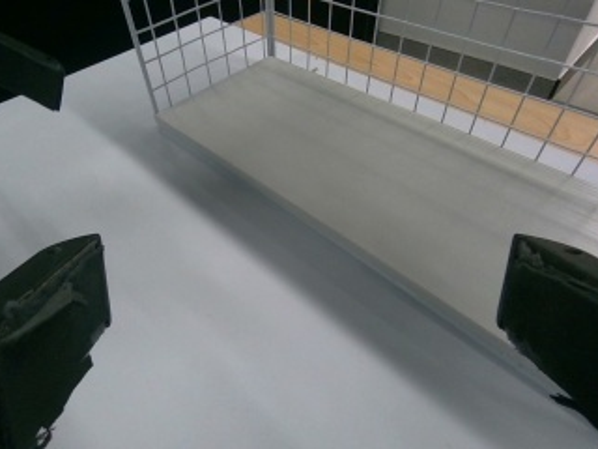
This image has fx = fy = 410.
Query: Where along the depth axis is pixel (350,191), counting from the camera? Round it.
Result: I'd estimate 30 centimetres.
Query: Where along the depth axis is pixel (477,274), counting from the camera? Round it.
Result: I'd estimate 25 centimetres.
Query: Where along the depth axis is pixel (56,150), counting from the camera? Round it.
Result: I'd estimate 36 centimetres.
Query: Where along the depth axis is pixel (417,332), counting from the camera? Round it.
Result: I'd estimate 24 centimetres.
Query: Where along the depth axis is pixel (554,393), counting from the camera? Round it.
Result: I'd estimate 21 centimetres.
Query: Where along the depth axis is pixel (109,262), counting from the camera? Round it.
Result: I'd estimate 27 centimetres.
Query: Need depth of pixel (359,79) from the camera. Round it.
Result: Its depth is about 44 centimetres.
